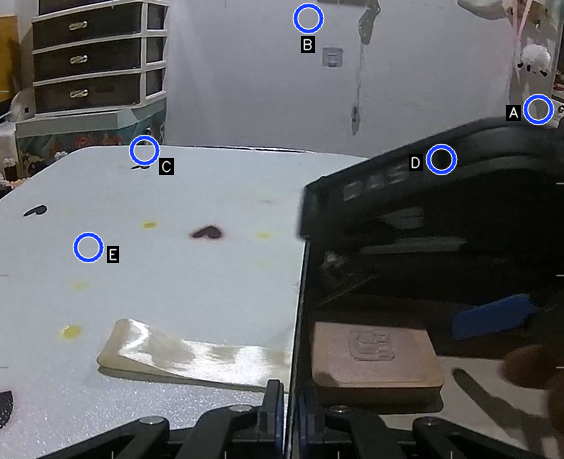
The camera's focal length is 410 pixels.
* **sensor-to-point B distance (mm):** 1022
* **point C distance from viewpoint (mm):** 603
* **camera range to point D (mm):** 103
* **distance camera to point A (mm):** 1034
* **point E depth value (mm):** 340
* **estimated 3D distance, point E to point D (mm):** 323
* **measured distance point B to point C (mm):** 682
